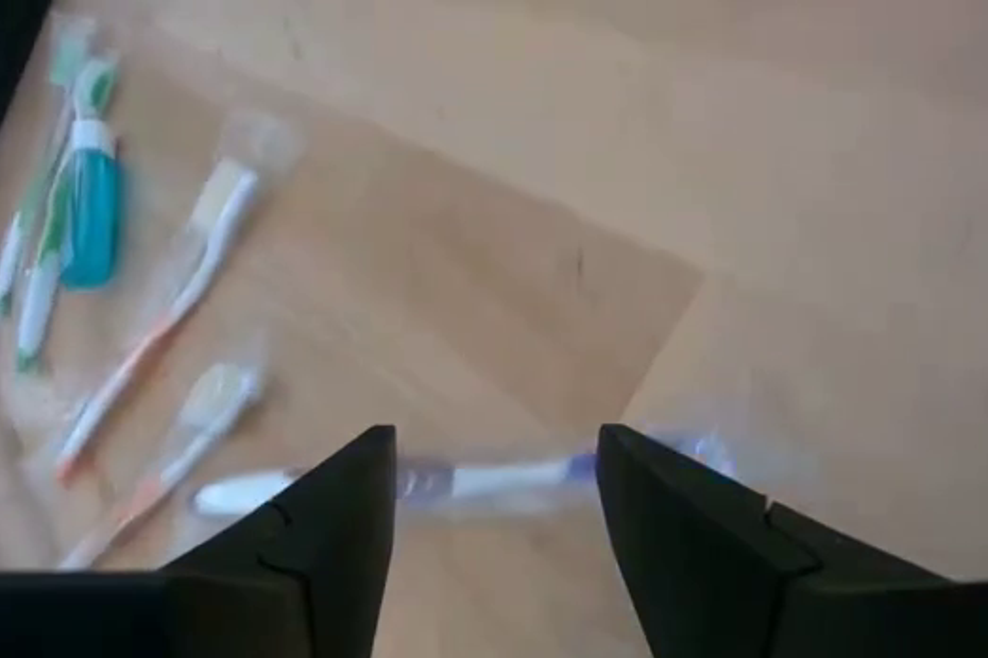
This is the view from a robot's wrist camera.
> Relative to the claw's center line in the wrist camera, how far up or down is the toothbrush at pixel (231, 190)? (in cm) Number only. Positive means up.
+2.7
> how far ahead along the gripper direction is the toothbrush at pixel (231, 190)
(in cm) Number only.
15.3
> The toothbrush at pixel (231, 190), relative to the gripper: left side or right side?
left
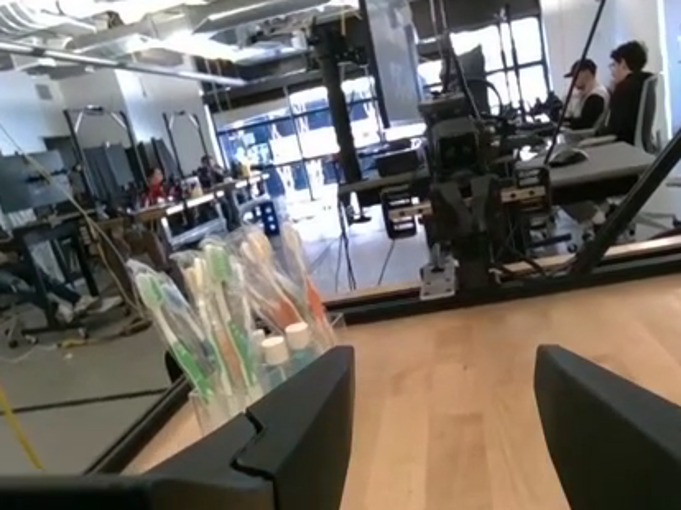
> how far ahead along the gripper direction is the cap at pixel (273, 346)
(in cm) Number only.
34.0
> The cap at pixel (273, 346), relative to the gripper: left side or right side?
left
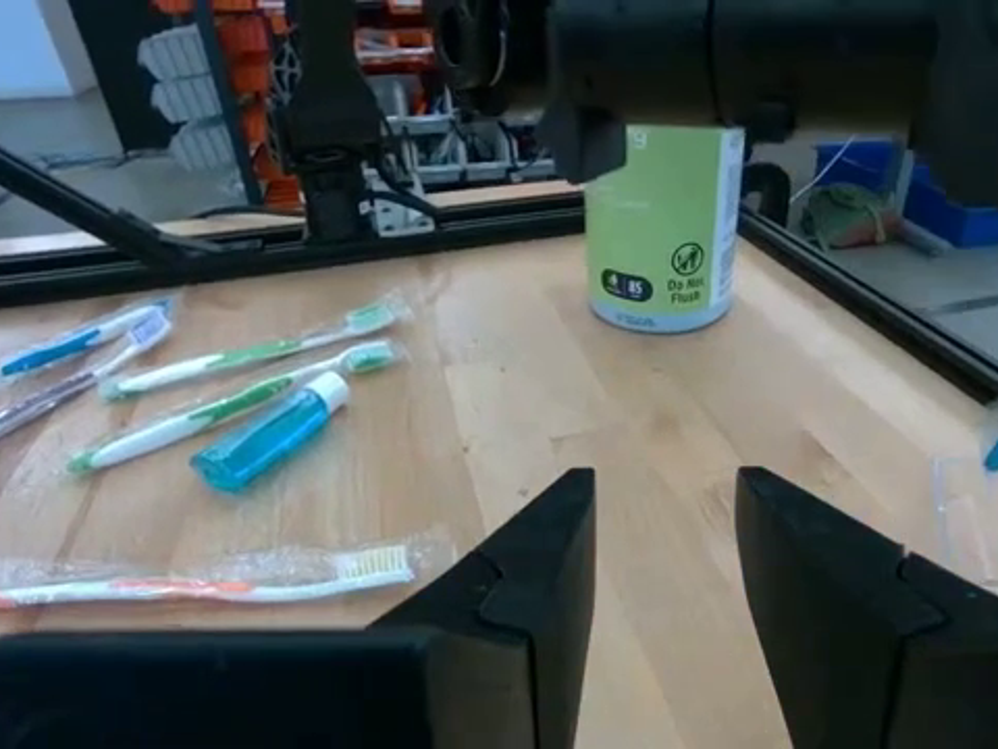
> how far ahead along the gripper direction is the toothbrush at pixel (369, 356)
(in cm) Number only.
32.2
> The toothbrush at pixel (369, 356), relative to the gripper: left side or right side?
left
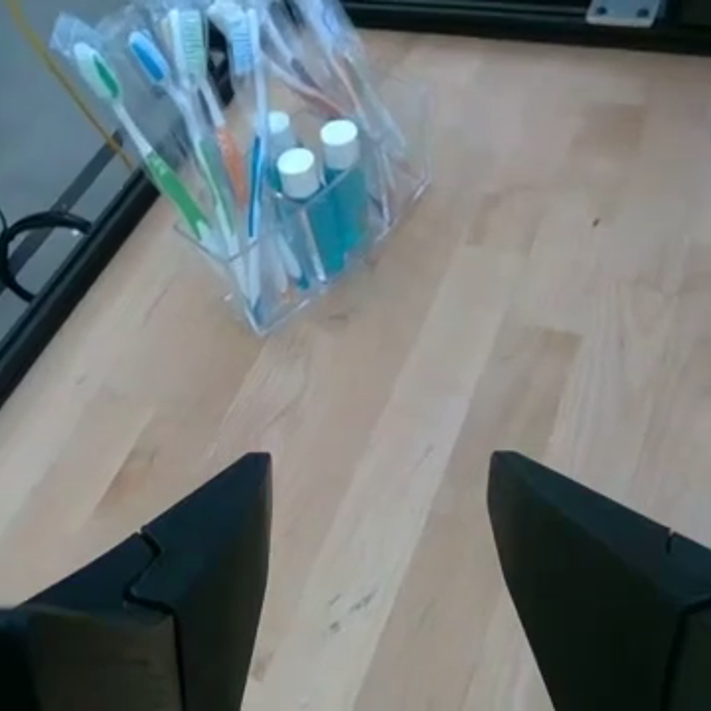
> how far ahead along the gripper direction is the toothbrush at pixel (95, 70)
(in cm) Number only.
26.0
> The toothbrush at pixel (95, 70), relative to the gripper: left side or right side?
left
